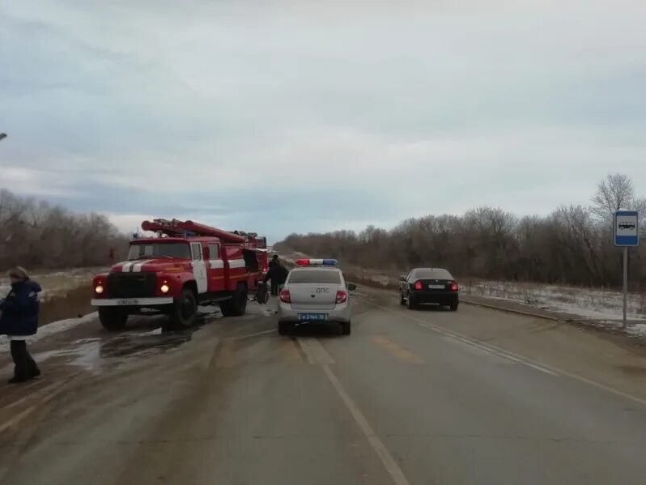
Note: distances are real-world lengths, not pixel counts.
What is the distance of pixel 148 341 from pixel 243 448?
29.2 feet

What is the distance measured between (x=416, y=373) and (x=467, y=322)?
925cm

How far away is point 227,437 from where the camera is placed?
6073mm

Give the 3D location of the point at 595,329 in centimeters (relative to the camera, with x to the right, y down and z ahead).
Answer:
(735, 236, 1648)

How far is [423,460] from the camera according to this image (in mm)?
5342

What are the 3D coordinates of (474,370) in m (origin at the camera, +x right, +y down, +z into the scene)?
(2.51, 2.11, 10.08)

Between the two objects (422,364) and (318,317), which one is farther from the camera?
(318,317)

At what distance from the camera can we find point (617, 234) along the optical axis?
16.0 metres

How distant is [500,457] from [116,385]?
567cm

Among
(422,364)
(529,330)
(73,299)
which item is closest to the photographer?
(422,364)

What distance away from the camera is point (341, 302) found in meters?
14.7

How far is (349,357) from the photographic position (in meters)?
11.4

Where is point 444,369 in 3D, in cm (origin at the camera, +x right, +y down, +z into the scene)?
(200, 210, 1011)

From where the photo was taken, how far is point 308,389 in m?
8.43

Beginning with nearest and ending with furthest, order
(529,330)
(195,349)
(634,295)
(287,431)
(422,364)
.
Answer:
(287,431), (422,364), (195,349), (529,330), (634,295)

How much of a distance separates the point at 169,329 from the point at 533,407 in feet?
36.1

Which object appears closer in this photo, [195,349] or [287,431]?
[287,431]

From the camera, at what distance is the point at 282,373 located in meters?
9.71

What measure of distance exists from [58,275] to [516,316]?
65.9 metres

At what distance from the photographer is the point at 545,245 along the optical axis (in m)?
79.1

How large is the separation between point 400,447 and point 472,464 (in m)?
0.72

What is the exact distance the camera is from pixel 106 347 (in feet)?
42.5

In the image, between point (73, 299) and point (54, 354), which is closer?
point (54, 354)
